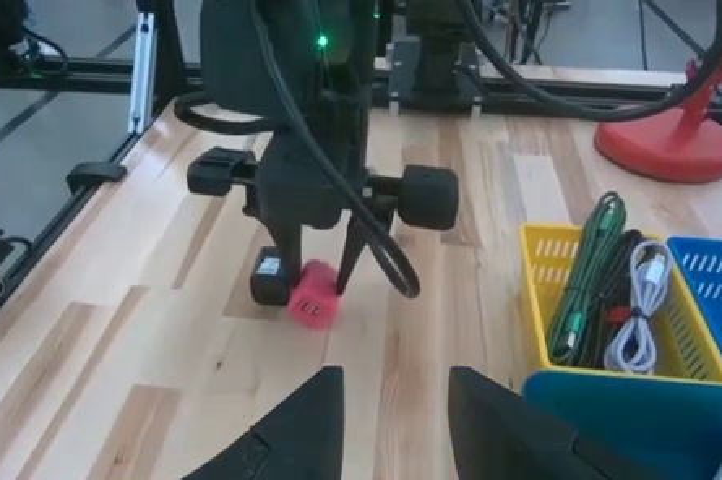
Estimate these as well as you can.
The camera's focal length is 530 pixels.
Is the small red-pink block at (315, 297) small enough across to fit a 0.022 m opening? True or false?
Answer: False.
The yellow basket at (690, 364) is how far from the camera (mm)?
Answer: 346 mm.
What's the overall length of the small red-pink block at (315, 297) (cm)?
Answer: 5.1 cm.
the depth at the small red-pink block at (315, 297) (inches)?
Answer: 16.0 in.
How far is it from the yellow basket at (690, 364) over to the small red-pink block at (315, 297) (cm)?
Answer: 26.1 cm.
